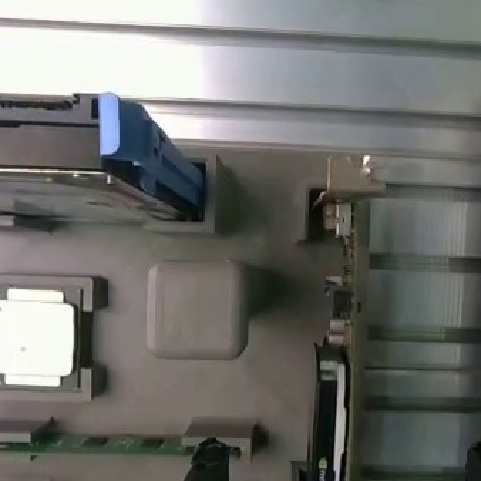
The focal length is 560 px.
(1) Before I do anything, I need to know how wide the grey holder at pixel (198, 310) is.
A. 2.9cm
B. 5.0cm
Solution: A.
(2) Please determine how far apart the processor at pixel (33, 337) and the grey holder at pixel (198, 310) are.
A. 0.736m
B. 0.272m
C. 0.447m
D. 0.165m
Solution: D.
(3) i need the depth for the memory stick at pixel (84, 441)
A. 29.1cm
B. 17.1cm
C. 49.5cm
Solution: A.
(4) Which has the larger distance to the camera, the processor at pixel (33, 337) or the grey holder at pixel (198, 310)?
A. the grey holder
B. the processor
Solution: B.
